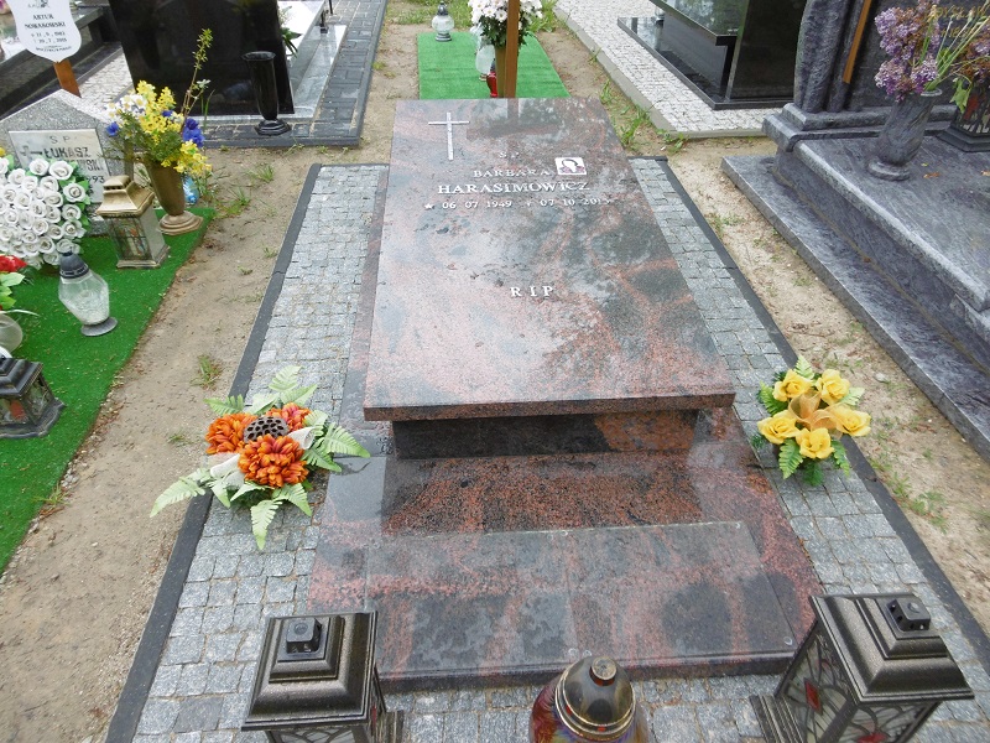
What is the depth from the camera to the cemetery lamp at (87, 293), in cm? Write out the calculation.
Edges: (60, 255), (111, 331)
Actual span across the line of sight ≈ 27.8 cm
Span in pixels = sqrt((111 - 60)^2 + (331 - 255)^2) = 92 px
Focal length ≈ 690 px
Distance from the camera = focal length * actual span / span in pixels = 690 * 27.8 / 92 = 208.5 cm
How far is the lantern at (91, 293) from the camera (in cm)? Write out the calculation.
Edges: (59, 256), (110, 331)
Actual span across the line of sight ≈ 27.6 cm
Span in pixels = sqrt((110 - 59)^2 + (331 - 256)^2) = 91 px
Distance from the camera = focal length * actual span / span in pixels = 690 * 27.6 / 91 = 209.3 cm
